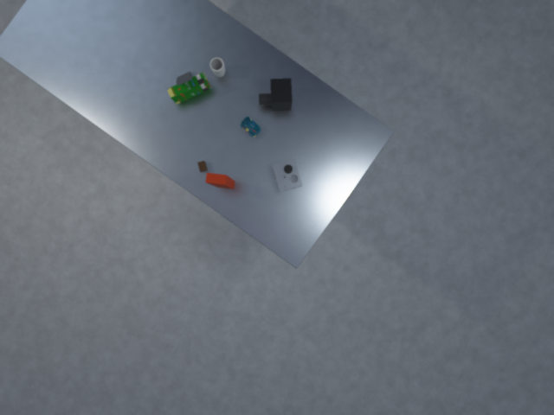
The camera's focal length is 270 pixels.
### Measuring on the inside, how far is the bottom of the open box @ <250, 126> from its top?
approximately 0.5 in

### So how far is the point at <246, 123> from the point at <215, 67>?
approximately 8.6 in

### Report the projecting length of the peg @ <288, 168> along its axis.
approximately 0.3 in

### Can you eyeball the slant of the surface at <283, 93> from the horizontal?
approximately 0 degrees

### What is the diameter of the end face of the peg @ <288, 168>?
approximately 1.2 in

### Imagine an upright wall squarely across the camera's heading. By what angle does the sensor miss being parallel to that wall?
approximately 89 degrees

